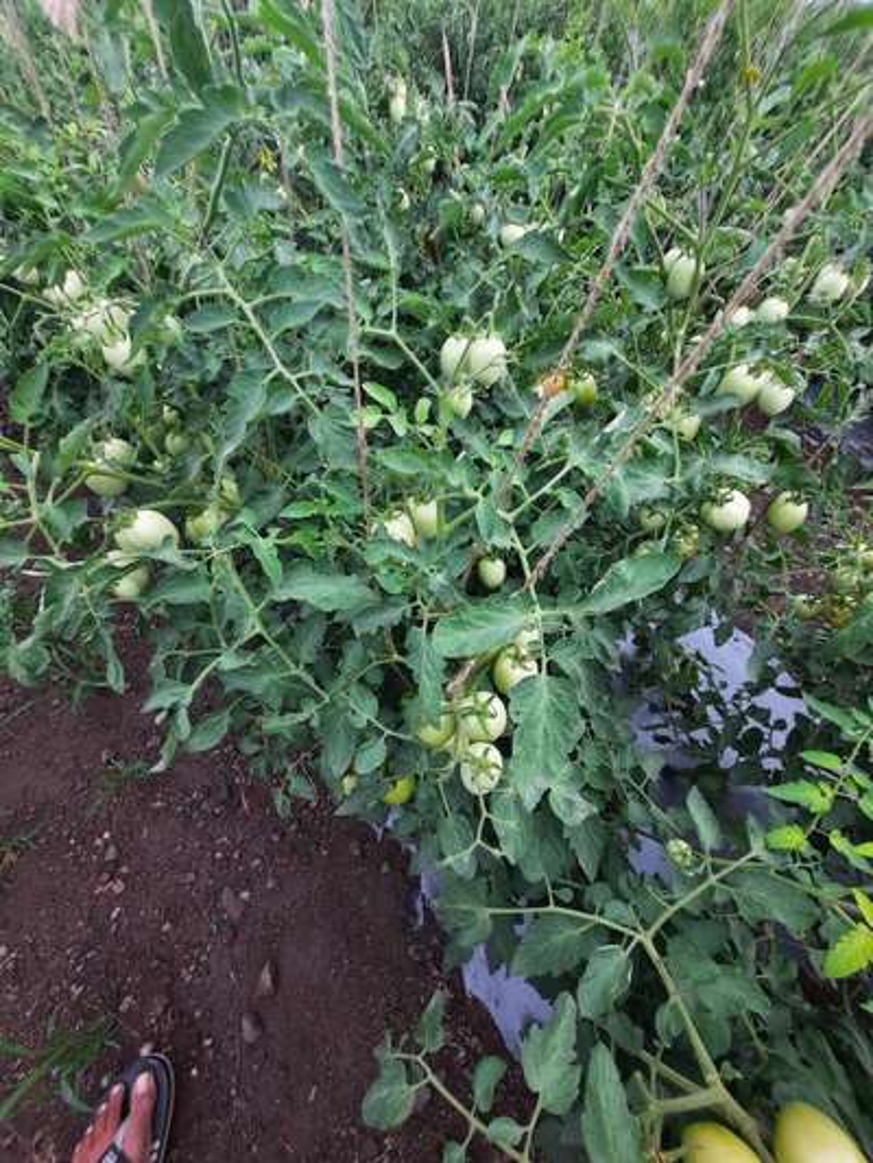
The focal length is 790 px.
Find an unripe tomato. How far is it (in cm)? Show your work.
Pixel: (812, 1137)
Endpoints: (778, 1124), (865, 1157)
Size in the image = √((865 − 778)² + (1157 − 1124)²) = 93 px
Physical size ≈ 5.0 cm
Depth = focal length × physical size / size in the image = 790 × 5.0 / 93 = 42.5 cm
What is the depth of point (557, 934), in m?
0.557
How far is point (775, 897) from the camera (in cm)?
50.3
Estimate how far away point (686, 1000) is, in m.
0.498
